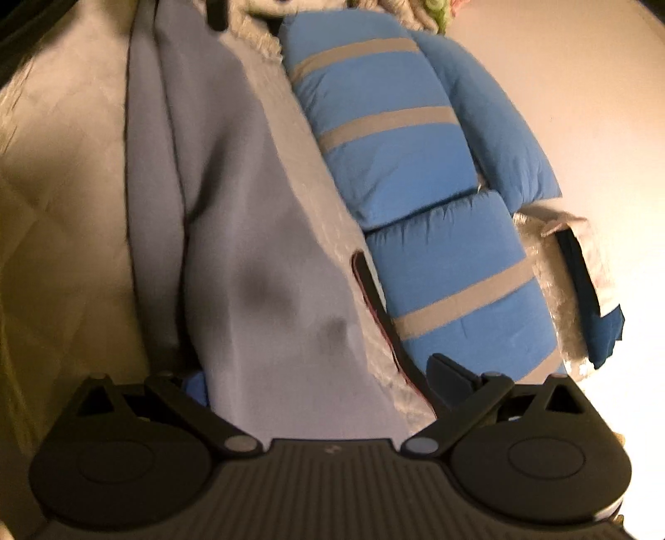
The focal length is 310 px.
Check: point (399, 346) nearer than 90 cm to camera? Yes
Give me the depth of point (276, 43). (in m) 0.53 m
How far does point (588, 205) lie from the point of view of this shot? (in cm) 70 cm
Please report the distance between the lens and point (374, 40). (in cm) 55 cm
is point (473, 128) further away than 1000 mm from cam No
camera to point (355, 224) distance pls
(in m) 0.56 m
